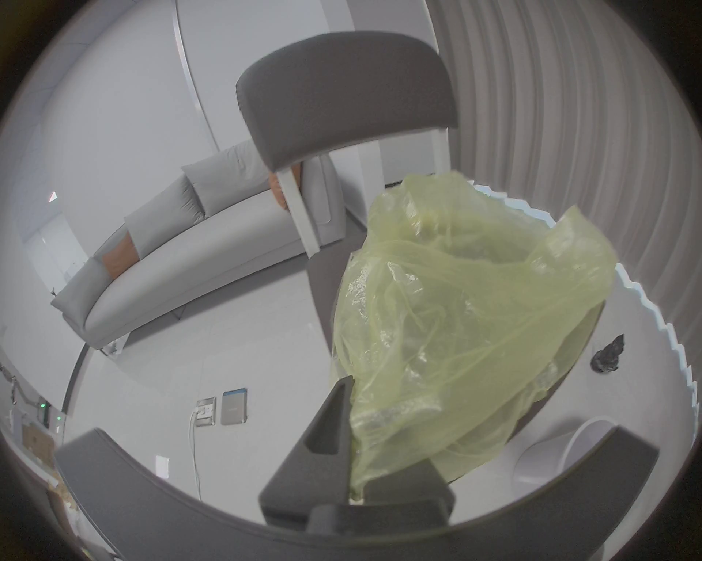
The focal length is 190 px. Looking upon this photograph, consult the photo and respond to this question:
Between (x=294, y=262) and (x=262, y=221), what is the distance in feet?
1.365

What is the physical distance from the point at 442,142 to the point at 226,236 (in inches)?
37.03

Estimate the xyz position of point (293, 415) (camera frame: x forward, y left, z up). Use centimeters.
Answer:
(52.7, 19.2, -43.7)

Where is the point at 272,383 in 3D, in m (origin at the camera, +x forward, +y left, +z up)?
(0.623, 0.293, -0.378)

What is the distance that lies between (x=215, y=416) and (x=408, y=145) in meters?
2.229

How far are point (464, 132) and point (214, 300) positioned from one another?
249.3cm

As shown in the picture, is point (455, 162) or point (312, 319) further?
point (455, 162)

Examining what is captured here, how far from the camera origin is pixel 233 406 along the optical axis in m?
0.565

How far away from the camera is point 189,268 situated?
0.809 m

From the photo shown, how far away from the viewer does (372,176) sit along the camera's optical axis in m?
0.899

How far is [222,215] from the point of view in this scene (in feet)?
3.266

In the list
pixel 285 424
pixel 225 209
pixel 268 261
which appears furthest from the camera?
pixel 225 209

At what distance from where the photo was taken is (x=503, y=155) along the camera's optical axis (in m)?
1.069

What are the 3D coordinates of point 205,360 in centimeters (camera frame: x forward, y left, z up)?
(74.1, 71.6, -38.6)

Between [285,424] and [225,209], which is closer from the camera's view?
[285,424]

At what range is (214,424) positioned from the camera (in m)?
0.513

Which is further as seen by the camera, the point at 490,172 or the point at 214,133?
the point at 490,172

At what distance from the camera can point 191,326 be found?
939 mm

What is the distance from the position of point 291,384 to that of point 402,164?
188.6 cm

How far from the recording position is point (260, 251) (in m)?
0.903

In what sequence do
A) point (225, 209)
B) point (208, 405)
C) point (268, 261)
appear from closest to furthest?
1. point (208, 405)
2. point (268, 261)
3. point (225, 209)

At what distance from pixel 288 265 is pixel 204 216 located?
76.6cm

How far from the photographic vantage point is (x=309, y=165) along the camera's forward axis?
75.1 centimetres
